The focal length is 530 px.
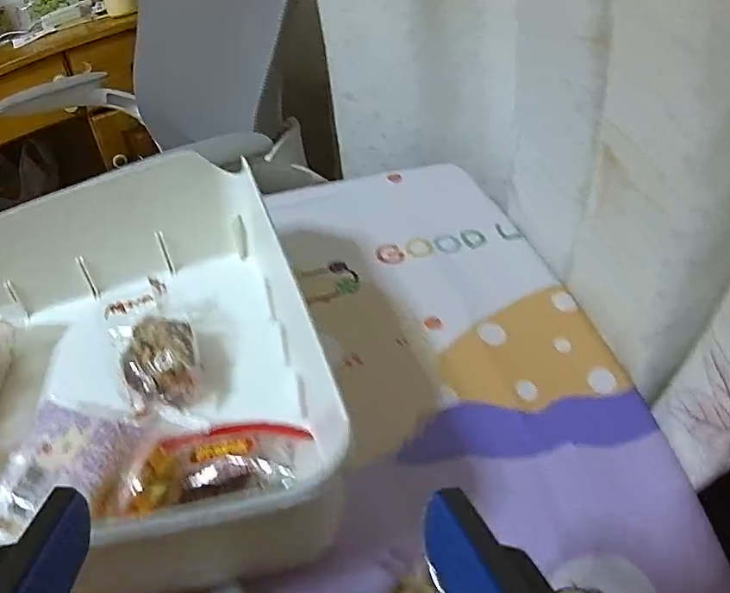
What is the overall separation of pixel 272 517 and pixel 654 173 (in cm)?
22.2

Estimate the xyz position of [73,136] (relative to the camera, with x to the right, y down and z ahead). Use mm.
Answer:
(-810, -486, 1304)

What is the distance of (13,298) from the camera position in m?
0.32

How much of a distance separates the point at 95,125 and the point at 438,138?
0.84m

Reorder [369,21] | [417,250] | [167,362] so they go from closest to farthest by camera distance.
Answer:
[167,362] < [417,250] < [369,21]

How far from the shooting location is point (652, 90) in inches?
7.92

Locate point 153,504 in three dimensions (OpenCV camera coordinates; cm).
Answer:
(-9.2, 9.3, 20.8)

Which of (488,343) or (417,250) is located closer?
(488,343)

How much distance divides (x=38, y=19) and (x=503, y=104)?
1437 millimetres

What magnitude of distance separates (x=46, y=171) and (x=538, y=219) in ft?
4.63

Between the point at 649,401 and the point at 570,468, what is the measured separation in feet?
0.24

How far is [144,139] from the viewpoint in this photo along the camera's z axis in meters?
1.03

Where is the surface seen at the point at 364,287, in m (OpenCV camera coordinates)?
(0.000, -0.006, 0.341)

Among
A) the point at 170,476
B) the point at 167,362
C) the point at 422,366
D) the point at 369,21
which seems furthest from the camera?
the point at 369,21

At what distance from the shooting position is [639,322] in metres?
0.27

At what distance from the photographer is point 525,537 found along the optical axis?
0.21 metres

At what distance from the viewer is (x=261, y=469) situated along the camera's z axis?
0.23 m

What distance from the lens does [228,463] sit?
0.23 m

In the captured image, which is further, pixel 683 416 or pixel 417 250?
pixel 417 250

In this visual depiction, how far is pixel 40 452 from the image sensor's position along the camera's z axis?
200 millimetres

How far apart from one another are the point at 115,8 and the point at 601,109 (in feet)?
3.38

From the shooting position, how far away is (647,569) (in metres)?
0.20

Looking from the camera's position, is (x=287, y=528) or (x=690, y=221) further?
(x=690, y=221)
